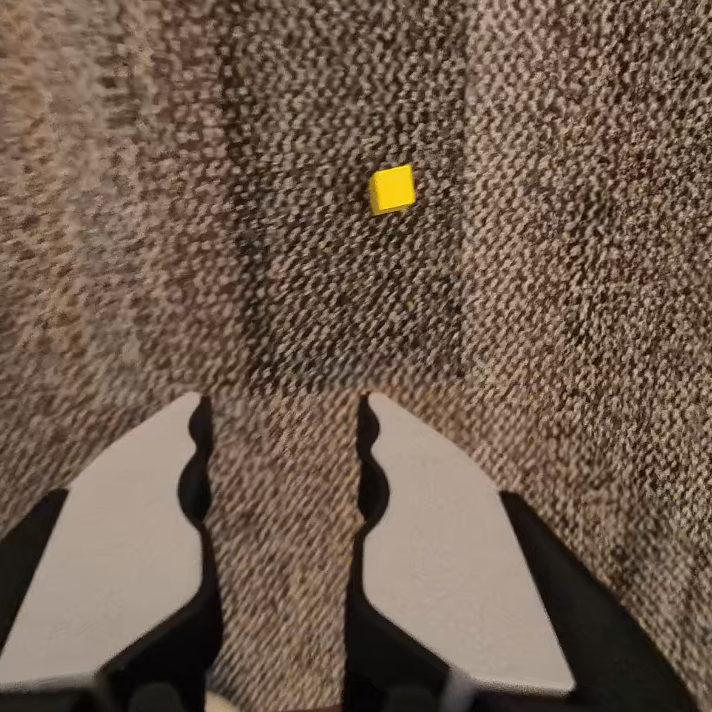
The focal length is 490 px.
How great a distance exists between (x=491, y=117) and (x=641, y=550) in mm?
317

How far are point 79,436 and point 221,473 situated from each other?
0.328ft

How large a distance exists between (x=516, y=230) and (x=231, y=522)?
0.27 meters

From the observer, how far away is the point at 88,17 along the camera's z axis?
292 millimetres

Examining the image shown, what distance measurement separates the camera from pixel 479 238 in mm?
339

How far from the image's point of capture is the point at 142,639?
56 millimetres

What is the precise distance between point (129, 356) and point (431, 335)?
0.20m

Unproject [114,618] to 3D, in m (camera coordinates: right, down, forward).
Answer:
(-0.034, 0.037, 0.059)

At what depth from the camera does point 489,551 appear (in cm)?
7.9

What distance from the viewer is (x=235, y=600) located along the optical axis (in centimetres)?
33.1

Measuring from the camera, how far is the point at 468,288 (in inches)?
13.40

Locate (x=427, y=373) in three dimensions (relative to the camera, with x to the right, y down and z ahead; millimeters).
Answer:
(44, 16, 341)

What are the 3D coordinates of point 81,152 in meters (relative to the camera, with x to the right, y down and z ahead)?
(-0.166, -0.118, 0.295)

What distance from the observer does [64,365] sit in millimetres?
301

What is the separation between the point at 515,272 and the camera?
0.34 metres

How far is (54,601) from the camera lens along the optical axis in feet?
0.20
